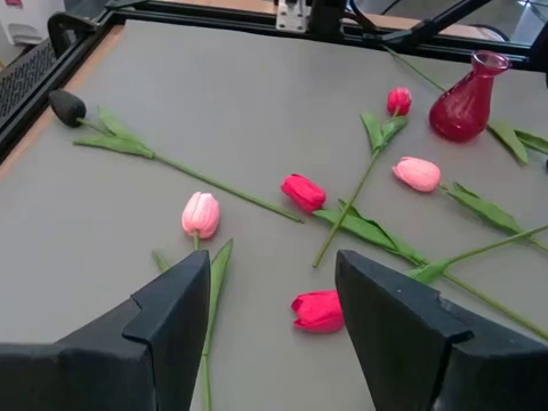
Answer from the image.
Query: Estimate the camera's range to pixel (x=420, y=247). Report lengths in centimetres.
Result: I'd estimate 37.4 centimetres.
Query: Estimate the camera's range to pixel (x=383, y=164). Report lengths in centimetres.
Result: I'd estimate 44.8 centimetres.
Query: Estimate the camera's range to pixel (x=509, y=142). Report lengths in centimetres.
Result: I'd estimate 49.6 centimetres.
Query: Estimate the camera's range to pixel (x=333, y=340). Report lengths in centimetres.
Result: I'd estimate 29.8 centimetres.
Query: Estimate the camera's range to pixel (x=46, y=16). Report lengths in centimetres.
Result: I'd estimate 197.0 centimetres.
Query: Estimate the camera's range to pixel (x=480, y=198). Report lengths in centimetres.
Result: I'd estimate 41.0 centimetres.
